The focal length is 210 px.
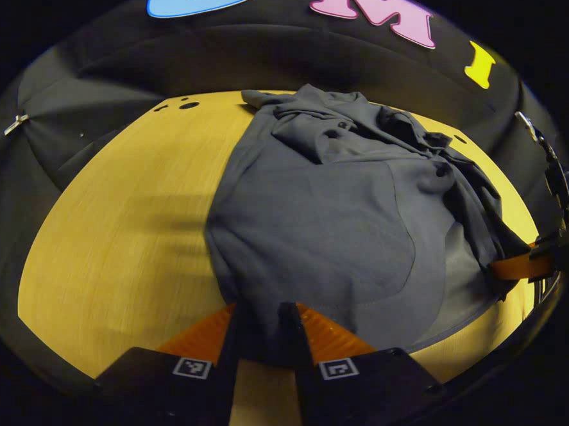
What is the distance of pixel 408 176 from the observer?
22.6cm

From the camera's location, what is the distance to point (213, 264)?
0.513 feet

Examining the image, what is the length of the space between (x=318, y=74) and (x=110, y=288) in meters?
0.663

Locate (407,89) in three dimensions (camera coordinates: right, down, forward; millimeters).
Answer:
(391, -437, 439)

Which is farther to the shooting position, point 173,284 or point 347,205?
point 347,205

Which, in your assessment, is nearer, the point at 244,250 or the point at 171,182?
the point at 244,250

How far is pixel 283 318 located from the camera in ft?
0.409

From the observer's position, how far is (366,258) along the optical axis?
0.164 meters

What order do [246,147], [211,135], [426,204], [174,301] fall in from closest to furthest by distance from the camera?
[174,301] < [426,204] < [246,147] < [211,135]

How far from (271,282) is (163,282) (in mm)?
92

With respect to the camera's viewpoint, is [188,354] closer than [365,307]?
Yes

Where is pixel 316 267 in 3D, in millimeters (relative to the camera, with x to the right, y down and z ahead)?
(26, 49, 157)

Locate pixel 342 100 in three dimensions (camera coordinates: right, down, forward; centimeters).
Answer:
(16.6, -35.2, 47.5)

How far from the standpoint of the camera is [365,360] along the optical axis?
0.191 feet

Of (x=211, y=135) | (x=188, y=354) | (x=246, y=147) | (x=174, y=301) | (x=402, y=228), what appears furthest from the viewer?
(x=211, y=135)

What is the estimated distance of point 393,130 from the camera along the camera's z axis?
299 mm

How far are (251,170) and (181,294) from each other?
17.1 centimetres

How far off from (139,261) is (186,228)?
0.061 m

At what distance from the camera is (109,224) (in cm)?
17.3

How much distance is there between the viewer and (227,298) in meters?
0.137

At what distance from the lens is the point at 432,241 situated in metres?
0.179

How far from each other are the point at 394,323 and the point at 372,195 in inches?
5.80

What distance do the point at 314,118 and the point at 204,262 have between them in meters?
0.268
